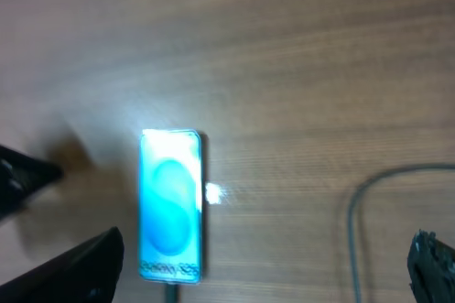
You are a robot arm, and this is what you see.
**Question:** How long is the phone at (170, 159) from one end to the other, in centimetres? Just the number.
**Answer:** 14.9

